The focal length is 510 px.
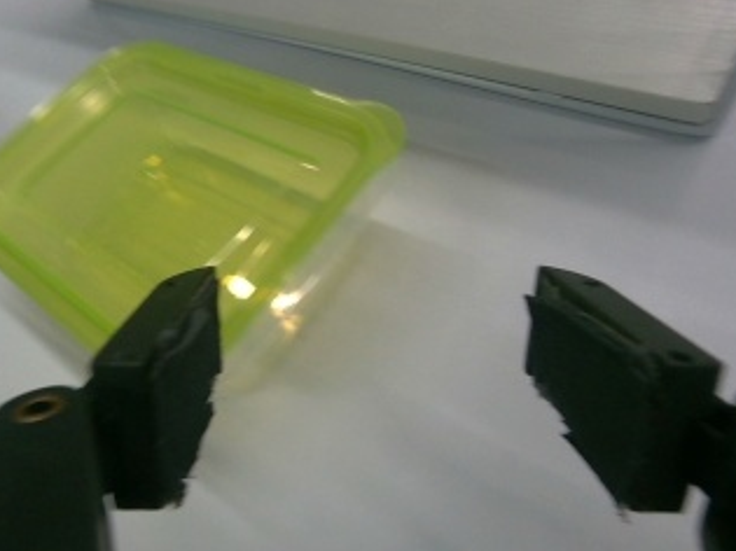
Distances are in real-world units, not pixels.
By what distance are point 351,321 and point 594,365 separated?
0.368 feet

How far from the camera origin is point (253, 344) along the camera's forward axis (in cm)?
18.7

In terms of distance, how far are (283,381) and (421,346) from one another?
5.0 centimetres

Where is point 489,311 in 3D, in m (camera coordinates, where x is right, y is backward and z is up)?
(0.041, -0.178, -0.012)

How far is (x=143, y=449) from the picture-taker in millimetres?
66

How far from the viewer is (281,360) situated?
7.18 inches

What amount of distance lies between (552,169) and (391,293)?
0.081 meters

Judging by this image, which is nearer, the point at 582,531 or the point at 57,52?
the point at 582,531

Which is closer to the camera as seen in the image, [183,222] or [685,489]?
[685,489]

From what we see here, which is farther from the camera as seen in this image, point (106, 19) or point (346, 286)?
point (106, 19)

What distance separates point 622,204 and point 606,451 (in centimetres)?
13.3

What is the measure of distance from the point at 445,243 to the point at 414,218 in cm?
1.7

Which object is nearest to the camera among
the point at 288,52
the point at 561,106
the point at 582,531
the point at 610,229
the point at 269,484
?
the point at 582,531

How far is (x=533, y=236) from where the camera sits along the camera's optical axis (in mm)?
189

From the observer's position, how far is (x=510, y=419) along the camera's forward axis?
15.9cm

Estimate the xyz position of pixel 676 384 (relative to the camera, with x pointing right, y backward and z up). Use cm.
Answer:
(4.0, -6.9, -1.4)

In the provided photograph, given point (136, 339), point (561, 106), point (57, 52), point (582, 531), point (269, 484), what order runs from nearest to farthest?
point (136, 339), point (582, 531), point (269, 484), point (561, 106), point (57, 52)

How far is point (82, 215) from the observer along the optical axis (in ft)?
0.733

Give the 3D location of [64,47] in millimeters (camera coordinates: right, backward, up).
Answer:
(-206, -327, 155)

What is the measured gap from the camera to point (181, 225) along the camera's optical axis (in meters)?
0.219

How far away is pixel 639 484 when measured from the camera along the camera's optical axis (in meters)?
0.075

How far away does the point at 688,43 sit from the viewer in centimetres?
20.1

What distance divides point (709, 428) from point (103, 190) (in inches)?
9.36
